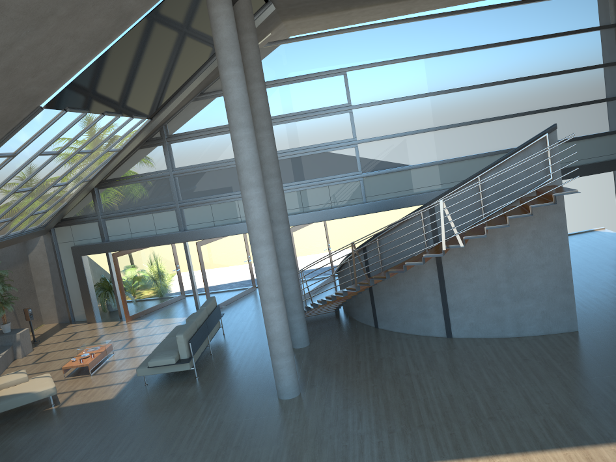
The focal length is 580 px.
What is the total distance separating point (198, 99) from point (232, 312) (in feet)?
18.6

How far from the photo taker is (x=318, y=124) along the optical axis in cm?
1494

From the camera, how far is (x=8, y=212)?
1256 centimetres

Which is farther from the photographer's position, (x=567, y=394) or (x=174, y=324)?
(x=174, y=324)

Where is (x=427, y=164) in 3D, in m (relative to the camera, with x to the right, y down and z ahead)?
(3.12, -1.73, 15.12)

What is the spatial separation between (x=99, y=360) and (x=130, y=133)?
5284 millimetres

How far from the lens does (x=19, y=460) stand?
877cm

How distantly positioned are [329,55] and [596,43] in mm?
7052

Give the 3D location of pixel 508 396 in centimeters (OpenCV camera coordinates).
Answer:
(285, 235, 828)

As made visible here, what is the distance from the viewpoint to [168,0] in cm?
862

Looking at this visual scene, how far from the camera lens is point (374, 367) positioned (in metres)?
10.1

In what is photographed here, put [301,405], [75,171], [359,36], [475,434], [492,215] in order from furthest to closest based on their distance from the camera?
1. [359,36]
2. [75,171]
3. [492,215]
4. [301,405]
5. [475,434]

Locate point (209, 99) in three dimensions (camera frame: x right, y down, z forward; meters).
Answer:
(-2.58, -3.43, 15.02)

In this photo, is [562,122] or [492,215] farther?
[562,122]

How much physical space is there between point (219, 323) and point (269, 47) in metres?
7.04

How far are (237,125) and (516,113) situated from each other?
9.29 metres

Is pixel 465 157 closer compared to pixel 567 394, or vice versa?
pixel 567 394

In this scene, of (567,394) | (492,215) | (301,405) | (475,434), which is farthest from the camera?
(492,215)

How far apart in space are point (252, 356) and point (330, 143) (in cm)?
611

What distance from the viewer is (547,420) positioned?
24.6 feet

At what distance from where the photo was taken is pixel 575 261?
48.2ft

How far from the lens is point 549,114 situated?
605 inches

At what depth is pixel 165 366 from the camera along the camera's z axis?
10.7 meters
